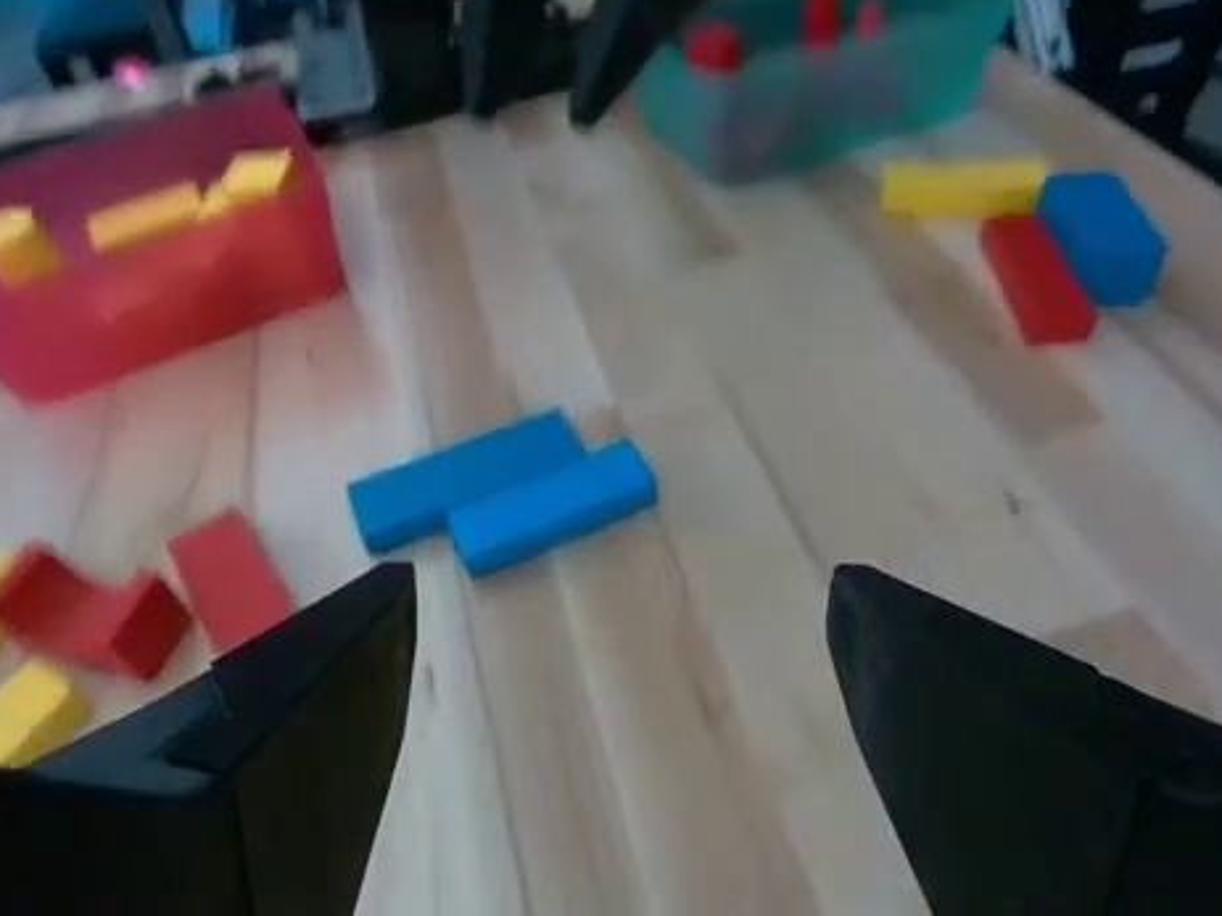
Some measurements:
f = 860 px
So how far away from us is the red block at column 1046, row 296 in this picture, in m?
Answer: Around 0.353 m.
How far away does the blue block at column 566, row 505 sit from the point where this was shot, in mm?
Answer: Around 311 mm.
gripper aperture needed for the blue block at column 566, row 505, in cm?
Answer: Around 2.5 cm.
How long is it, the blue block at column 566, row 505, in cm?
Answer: Around 7.7 cm.
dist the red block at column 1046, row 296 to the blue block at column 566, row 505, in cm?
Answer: Around 22.2 cm.
